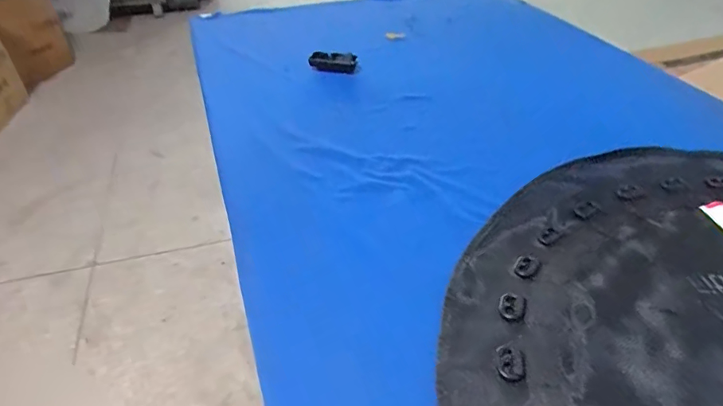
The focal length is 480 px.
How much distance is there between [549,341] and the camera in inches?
20.45

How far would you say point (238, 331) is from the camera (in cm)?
142.9

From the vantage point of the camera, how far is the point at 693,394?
50.0 cm

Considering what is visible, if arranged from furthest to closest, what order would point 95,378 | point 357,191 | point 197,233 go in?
point 197,233, point 95,378, point 357,191

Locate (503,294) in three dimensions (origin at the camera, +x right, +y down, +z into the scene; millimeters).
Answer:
(171, 109, 570)

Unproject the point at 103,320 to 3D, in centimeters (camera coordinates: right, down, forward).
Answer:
(-77.2, 35.1, 142.0)

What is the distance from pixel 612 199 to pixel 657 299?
191 mm

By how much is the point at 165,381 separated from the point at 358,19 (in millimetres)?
1145

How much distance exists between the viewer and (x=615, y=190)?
74.5cm

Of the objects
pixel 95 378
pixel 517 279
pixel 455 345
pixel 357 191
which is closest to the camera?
pixel 455 345

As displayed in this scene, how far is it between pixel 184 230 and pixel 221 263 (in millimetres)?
333

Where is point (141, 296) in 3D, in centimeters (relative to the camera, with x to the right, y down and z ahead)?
(-69.6, 29.6, 150.1)

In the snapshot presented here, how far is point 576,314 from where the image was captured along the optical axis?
551mm

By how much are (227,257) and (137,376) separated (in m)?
0.466

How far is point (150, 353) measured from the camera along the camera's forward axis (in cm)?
135.6

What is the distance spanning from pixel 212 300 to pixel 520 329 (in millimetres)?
1199

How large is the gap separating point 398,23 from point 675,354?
44.42 inches

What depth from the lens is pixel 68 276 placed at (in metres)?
1.595

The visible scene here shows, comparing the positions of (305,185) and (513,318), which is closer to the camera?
(513,318)

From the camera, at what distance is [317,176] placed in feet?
2.642

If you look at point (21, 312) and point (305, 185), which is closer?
point (305, 185)

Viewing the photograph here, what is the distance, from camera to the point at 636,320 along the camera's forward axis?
559 mm

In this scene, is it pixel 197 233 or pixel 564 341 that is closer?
pixel 564 341
